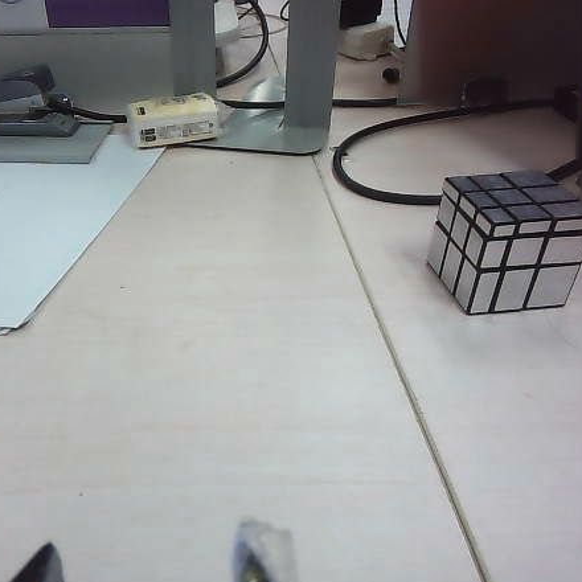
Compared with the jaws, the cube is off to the right.
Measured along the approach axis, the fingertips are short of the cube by 222 mm.
